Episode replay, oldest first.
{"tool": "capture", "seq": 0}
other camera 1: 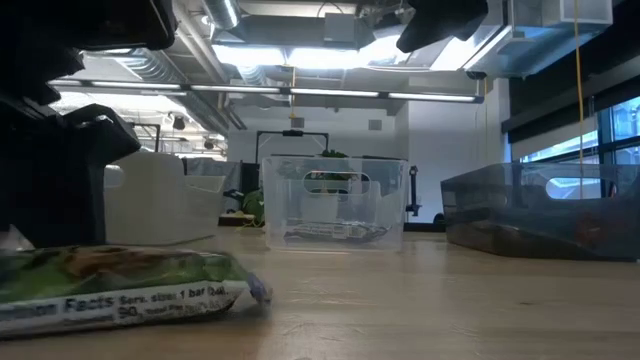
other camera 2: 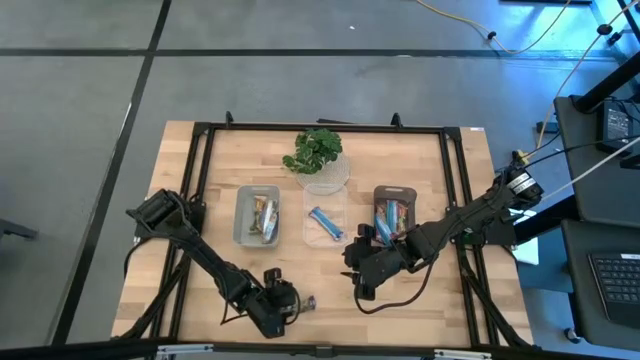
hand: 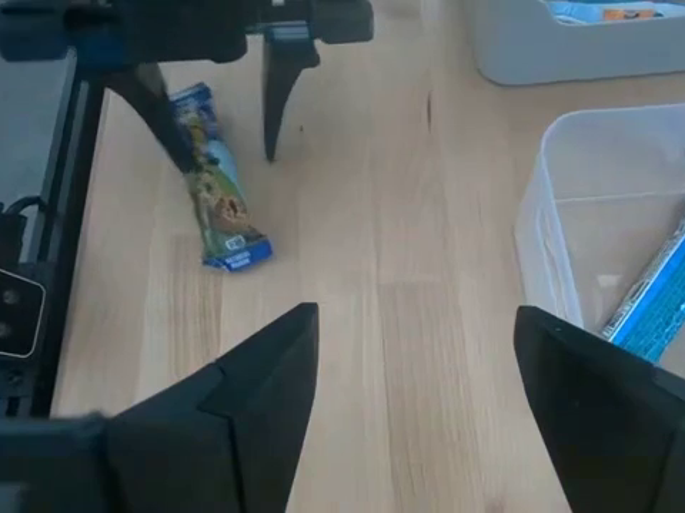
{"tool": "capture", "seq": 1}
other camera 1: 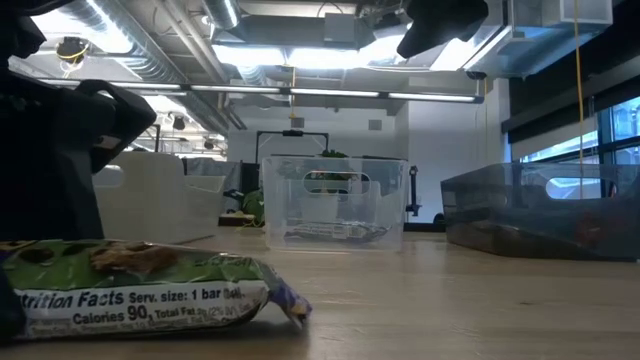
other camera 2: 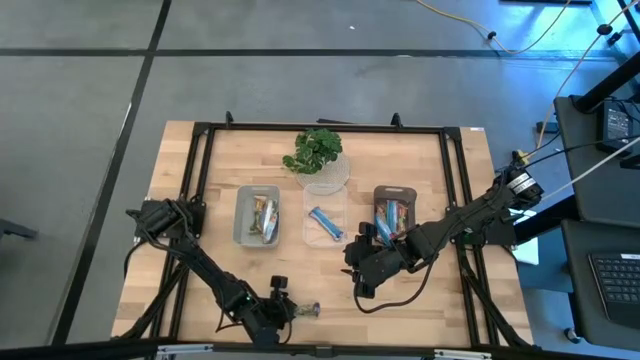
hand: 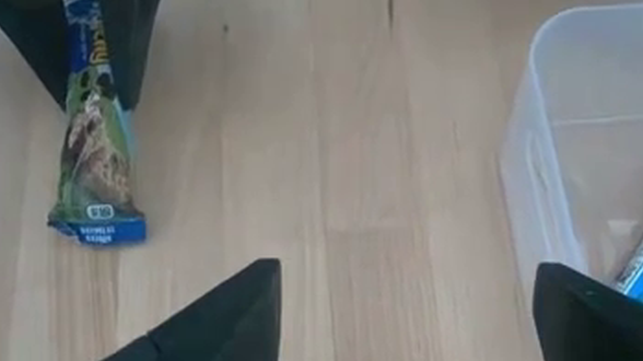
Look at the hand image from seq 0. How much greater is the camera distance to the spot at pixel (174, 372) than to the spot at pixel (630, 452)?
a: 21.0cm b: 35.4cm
a

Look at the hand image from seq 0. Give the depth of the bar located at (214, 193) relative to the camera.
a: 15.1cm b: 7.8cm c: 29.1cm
c

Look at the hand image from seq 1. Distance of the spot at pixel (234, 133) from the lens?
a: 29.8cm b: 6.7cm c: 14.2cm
a

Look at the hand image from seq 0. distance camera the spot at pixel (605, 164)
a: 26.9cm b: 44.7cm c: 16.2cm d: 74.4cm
a

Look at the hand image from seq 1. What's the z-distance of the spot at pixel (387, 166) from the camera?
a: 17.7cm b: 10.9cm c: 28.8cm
c

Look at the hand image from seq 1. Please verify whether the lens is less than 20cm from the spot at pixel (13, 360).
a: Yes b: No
b

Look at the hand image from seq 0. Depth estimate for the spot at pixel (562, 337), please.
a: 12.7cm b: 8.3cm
b

